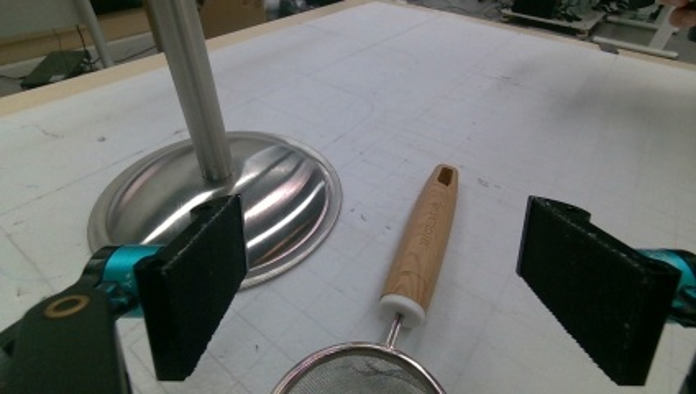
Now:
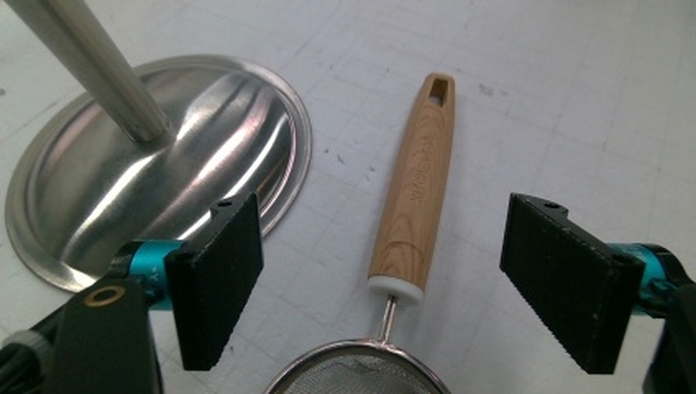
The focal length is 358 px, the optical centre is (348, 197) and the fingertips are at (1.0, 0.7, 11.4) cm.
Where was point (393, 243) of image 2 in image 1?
[403, 272]
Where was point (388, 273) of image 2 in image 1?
[397, 292]
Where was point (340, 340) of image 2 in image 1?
[349, 342]
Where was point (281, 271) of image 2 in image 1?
[305, 292]
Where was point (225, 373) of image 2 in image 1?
[249, 366]
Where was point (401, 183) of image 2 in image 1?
[412, 232]
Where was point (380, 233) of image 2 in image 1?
[392, 269]
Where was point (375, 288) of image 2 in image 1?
[385, 304]
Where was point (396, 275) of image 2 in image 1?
[404, 294]
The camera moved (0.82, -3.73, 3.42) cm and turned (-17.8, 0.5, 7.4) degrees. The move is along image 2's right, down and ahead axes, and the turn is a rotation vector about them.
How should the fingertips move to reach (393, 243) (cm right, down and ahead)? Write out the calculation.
Same point in image 1: (403, 272)
Lens distortion: small
With the camera's turn undone = (403, 272) rotated by (17.8, -0.5, -7.4) degrees = (401, 152)
Shift in y = 152 − 243 = -91 px
Pixels from centre = 152 − 197 = -45 px
Depth = (focal length × move down − pixels from centre × move ahead) / shift = (358 × (-3.73) − (-45) × 3.42) / (-91) = (-1335.34 − (-153.9)) / (-91) = -1181.44 / (-91) = 13.0 cm
Right of the camera = (x − centre x) × depth / focal length = (393 − 348) × 13.0 / 358 = 1.6 cm
Down from the camera = (y − centre y) × depth / focal length = (243 − 197) × 13.0 / 358 = 1.7 cm
From the fingertips = (right, down, depth) − fingertips = (1.6, 1.7, 13.0) − (1.0, 0.7, 11.4) = (0.6, 1.0, 1.6) cm
If I closed now, would that point be between the fingertips? maybe
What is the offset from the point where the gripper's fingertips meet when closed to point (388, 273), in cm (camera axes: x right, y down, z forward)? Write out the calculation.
Same point in image 1: (397, 292)
Lens distortion: small
With the camera's turn undone = (397, 292) rotated by (17.8, -0.5, -7.4) degrees = (397, 172)
Shift in y = 172 − 273 = -101 px
Pixels from centre = 172 − 197 = -25 px
Depth = (focal length × move down − pixels from centre × move ahead) / shift = (358 × (-3.73) − (-25) × 3.42) / (-101) = (-1335.34 − (-85.5)) / (-101) = -1249.84 / (-101) = 12.4 cm
Right of the camera = (x − centre x) × depth / focal length = (388 − 348) × 12.4 / 358 = 1.4 cm
Down from the camera = (y − centre y) × depth / focal length = (273 − 197) × 12.4 / 358 = 2.6 cm
From the fingertips = (right, down, depth) − fingertips = (1.4, 2.6, 12.4) − (1.0, 0.7, 11.4) = (0.4, 1.9, 1.0) cm
If I closed now, would that point be between the fingertips? no
